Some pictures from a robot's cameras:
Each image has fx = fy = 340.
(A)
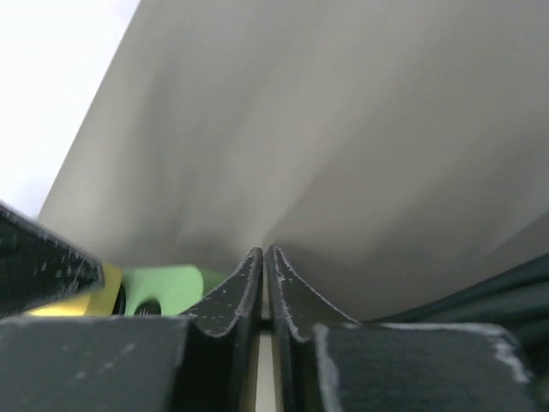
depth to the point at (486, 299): 100 millimetres
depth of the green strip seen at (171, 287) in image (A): 141 millimetres
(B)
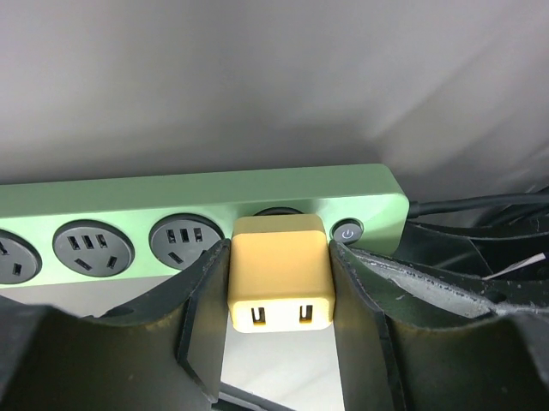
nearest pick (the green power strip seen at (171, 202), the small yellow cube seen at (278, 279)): The small yellow cube
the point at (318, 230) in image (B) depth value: 143 millimetres
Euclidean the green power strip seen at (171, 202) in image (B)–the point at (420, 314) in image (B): 122 millimetres
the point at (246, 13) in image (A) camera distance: 184 millimetres
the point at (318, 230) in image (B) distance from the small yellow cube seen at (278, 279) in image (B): 29 millimetres
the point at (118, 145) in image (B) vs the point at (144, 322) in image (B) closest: The point at (144, 322) in image (B)
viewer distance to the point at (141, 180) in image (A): 224 millimetres
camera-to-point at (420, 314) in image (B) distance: 71 millimetres
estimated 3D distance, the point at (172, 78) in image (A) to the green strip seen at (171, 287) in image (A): 143 millimetres
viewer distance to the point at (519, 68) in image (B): 186 millimetres
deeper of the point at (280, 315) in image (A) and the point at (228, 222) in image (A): The point at (228, 222) in image (A)
